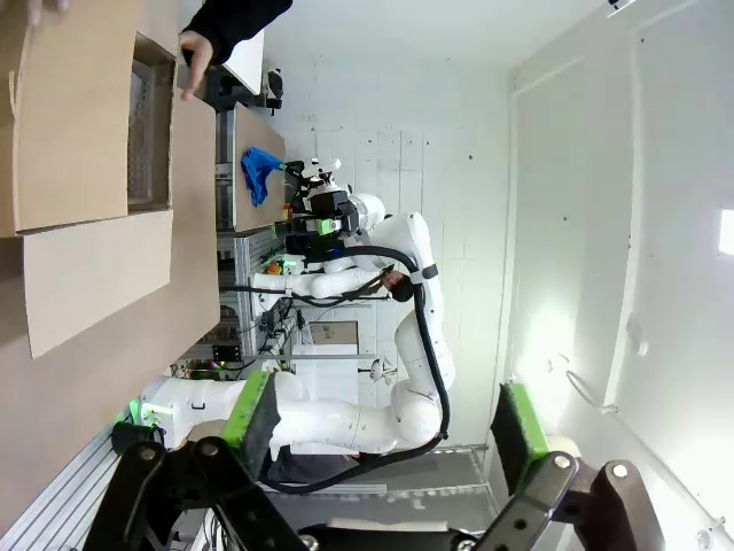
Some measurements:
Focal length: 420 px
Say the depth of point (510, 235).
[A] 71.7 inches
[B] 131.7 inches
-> B
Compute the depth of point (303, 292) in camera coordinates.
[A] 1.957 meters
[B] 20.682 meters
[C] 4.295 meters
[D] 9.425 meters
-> A
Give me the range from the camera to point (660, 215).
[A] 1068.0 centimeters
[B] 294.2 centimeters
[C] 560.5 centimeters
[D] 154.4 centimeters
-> D
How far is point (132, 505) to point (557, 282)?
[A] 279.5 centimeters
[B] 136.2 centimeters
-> A
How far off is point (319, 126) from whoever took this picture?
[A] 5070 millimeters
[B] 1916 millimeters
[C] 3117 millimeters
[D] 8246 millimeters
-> C
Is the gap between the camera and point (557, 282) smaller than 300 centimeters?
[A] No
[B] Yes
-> B
